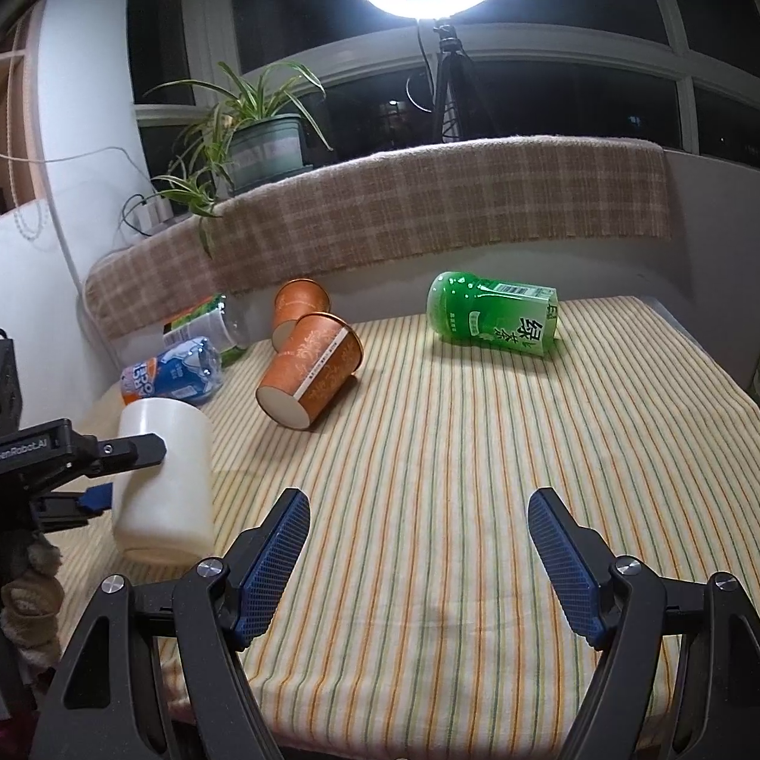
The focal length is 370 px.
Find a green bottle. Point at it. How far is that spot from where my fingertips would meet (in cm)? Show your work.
Where the fingertips would meet: at (422, 497), depth ≈ 12.9 cm
Green bottle: at (467, 307), depth ≈ 32.2 cm
Forward = object depth - fingertip depth = 32.2 - 12.9 = 19.3 cm
Right of the fingertips ≈ 4.2 cm
Down from the fingertips ≈ -11.6 cm
Total distance = √(forward² + right² + down²) = √(19.3² + 4.2² + (-11.6)²) = 22.9 cm
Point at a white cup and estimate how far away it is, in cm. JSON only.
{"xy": [163, 515], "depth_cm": 16.0}
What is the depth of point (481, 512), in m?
0.207
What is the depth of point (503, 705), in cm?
11.6
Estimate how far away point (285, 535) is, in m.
0.092
